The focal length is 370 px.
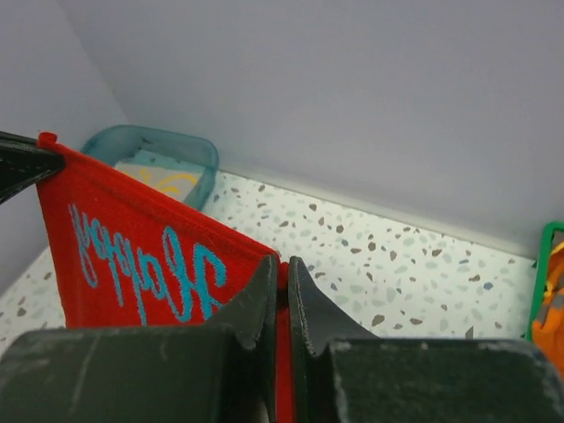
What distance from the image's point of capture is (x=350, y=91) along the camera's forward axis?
22.32 inches

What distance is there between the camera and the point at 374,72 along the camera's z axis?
20.52 inches

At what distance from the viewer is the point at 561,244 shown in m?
0.536

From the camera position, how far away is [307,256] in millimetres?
680

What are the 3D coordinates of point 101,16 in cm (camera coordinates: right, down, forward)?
(-34.7, -37.6, 71.1)

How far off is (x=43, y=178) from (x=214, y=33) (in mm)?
448

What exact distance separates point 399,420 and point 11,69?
917mm

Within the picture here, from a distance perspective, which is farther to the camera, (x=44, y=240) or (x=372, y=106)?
(x=44, y=240)

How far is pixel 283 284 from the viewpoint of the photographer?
13.0cm

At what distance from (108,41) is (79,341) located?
2.888 ft

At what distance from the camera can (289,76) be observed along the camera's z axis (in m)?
0.602

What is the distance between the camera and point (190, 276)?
0.185m

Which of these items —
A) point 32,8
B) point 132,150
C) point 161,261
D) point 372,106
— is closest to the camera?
point 161,261

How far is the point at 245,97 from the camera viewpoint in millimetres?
689

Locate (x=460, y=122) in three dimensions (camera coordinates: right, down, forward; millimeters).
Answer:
(254, -127, 517)

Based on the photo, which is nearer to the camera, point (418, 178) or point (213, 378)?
point (213, 378)

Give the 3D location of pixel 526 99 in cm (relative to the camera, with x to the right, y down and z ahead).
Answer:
(30.5, -13.9, 45.1)

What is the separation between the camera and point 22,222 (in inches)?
31.56

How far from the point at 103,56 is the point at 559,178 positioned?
891mm

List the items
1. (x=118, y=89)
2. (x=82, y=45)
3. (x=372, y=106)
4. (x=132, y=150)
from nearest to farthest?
(x=372, y=106) < (x=82, y=45) < (x=118, y=89) < (x=132, y=150)

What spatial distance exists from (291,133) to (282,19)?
21.8 cm

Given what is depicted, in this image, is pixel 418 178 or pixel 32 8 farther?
pixel 32 8

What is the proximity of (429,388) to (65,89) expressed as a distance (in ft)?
3.176
